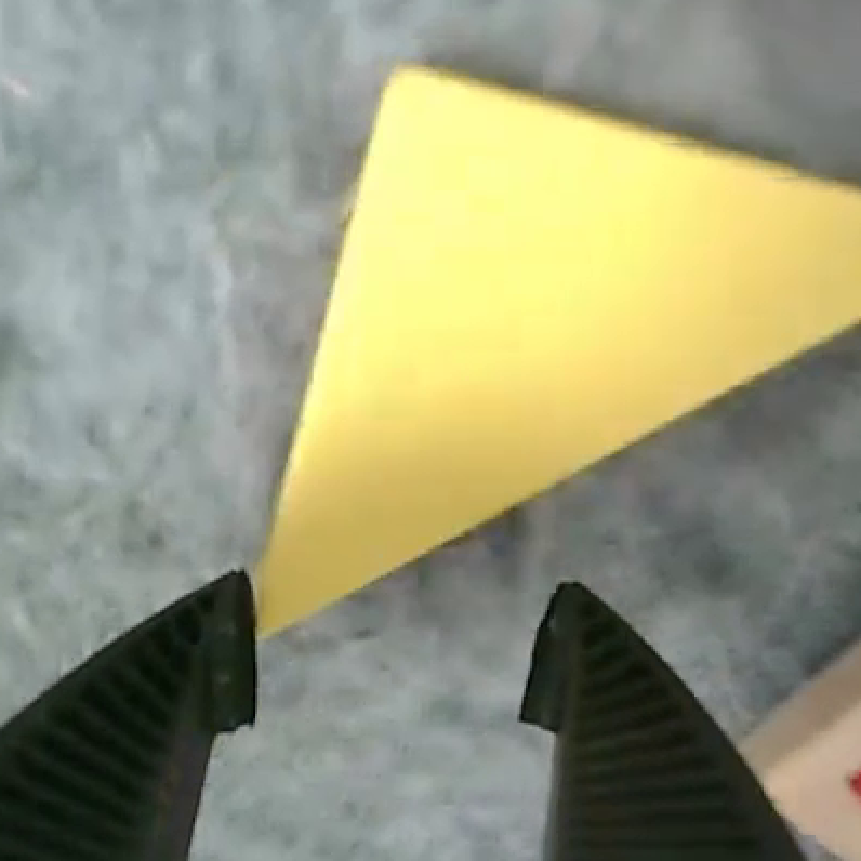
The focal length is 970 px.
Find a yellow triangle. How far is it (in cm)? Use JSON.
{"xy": [561, 275], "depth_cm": 10.9}
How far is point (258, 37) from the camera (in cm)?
10.6
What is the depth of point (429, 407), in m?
0.115
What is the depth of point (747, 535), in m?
0.131
